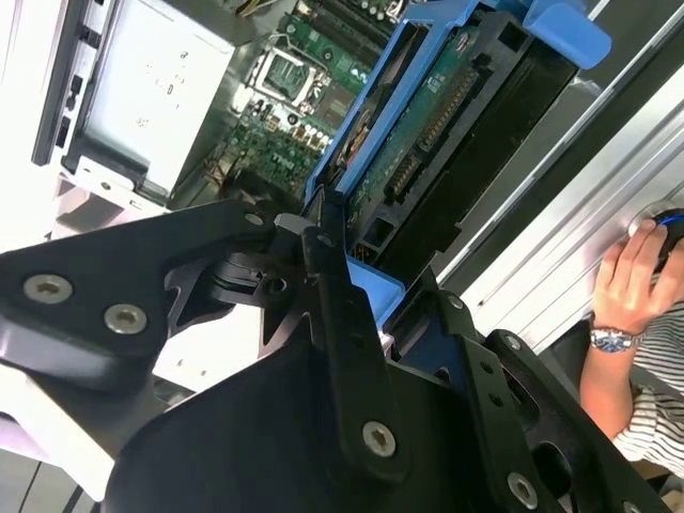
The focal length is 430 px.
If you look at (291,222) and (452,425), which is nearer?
(452,425)

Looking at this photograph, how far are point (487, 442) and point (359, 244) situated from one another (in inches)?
2.89

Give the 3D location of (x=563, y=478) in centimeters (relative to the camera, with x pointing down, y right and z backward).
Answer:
(5.0, 5.0, -9.4)

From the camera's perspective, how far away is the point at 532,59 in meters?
0.110

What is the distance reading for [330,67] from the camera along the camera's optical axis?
0.429 m

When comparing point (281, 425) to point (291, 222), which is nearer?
point (281, 425)

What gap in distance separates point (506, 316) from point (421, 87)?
21.18 inches

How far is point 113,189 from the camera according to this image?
13.30 inches

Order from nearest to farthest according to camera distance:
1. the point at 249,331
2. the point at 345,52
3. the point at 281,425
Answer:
the point at 281,425 → the point at 345,52 → the point at 249,331

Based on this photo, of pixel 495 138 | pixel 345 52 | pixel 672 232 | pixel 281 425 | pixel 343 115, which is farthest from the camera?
pixel 672 232

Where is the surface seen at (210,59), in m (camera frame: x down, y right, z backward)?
(-0.137, -0.092, -0.298)

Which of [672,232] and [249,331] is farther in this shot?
[249,331]

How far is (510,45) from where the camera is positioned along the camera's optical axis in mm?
111

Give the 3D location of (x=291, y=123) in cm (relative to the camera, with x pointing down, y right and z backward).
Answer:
(-14.1, -5.3, -45.9)

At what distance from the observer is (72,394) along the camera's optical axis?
0.214 ft

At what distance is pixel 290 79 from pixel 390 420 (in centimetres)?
42.5

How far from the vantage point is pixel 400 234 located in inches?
5.23

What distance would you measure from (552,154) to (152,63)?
0.299 meters

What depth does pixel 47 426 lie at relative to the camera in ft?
0.213

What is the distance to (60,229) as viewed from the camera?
1.266 feet

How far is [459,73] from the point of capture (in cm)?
11.9

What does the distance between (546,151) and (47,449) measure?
342 millimetres

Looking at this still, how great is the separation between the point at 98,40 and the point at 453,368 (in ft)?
1.039
